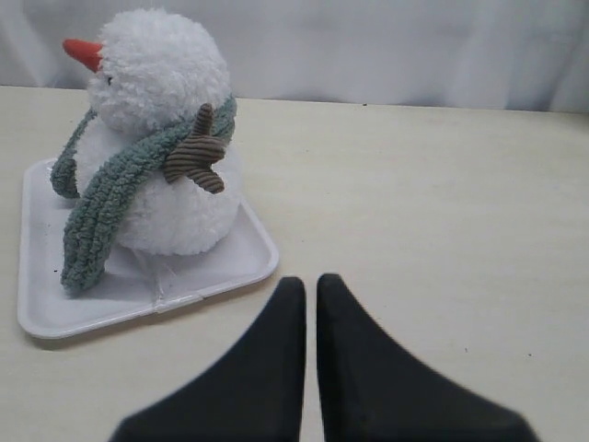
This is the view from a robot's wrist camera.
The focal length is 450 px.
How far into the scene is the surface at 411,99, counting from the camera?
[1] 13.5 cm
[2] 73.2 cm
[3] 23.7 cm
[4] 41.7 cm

2

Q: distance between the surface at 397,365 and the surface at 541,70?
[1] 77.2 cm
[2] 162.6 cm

1

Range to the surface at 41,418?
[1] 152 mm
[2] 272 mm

2

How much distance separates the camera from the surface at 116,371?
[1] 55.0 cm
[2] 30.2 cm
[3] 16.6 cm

2

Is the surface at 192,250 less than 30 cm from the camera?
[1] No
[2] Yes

1

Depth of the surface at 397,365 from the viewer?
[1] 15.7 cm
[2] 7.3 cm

2

